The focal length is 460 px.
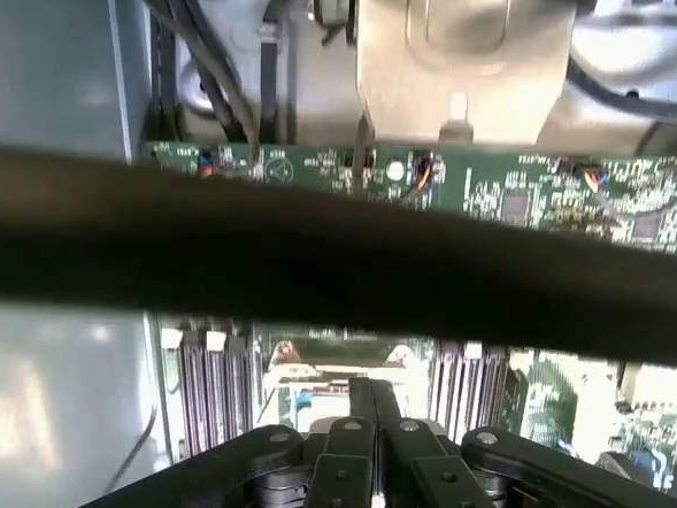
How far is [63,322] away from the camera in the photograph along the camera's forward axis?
15.4 cm

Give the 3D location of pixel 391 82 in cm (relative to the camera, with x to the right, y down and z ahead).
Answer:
(1.2, -4.0, 10.5)

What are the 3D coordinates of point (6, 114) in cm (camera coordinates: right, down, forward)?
(-14.0, -5.9, 18.9)

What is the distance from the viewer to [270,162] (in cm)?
19.3

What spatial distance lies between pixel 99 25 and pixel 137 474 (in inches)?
7.72

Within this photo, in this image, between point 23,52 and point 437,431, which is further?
point 23,52

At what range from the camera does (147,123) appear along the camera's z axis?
19.6 cm

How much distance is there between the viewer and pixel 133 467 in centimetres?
20.6

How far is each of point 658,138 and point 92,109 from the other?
24.1 centimetres

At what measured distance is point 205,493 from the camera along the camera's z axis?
0.086 meters

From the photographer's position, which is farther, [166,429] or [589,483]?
[166,429]

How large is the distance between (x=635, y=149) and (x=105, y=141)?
0.228m

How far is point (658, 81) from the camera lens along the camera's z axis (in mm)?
191

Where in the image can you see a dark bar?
(336, 271)

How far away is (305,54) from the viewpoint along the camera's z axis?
0.636 ft

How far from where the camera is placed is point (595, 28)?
0.614ft

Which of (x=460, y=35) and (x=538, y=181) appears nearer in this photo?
(x=460, y=35)

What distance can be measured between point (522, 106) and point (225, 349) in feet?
0.550
